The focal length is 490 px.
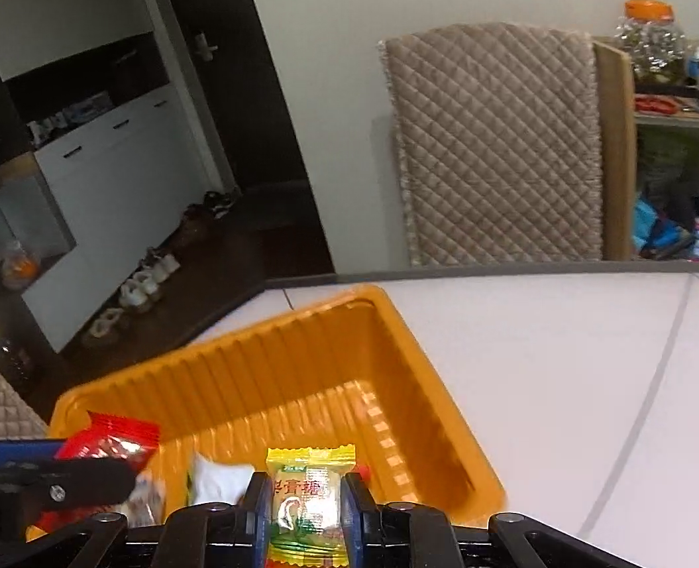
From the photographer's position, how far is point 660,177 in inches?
41.42

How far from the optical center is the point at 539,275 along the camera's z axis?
46.3 cm

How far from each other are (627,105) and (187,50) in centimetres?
278.5

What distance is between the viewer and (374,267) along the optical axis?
1.515 m

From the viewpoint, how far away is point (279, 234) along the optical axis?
2.524 metres

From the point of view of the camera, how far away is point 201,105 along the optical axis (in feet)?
9.536

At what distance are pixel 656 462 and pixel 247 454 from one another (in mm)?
289

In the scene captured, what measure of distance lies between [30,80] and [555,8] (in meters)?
2.117

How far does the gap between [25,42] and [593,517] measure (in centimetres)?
249.7

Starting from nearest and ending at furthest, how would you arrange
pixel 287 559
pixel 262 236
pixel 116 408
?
pixel 287 559 → pixel 116 408 → pixel 262 236

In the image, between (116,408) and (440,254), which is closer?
(116,408)

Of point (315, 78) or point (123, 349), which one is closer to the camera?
point (315, 78)

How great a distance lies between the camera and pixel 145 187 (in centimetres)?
249.8

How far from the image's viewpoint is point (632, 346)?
354 millimetres

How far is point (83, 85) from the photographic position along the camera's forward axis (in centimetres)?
218.3

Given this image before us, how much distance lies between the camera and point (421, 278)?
49.8 centimetres

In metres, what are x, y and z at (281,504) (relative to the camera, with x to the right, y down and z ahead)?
(-0.018, 0.061, 0.128)

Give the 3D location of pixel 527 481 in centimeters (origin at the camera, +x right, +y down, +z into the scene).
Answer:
(11.4, 11.9, 27.8)

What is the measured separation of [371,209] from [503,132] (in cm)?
53.4

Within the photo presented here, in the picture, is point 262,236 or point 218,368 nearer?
point 218,368

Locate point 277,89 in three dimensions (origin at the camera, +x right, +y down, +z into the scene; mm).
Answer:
(-404, -1173, 2784)

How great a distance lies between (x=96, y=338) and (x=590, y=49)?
6.905 ft

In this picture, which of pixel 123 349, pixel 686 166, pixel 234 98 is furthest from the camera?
pixel 234 98
